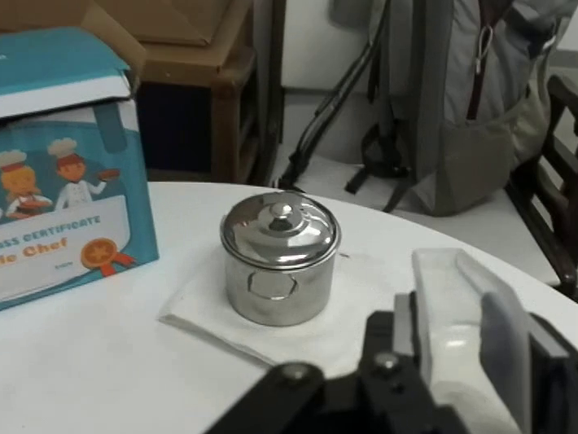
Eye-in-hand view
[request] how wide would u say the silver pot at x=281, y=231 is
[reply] 8.5 cm wide.
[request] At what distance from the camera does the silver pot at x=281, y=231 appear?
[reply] 46.2 cm.
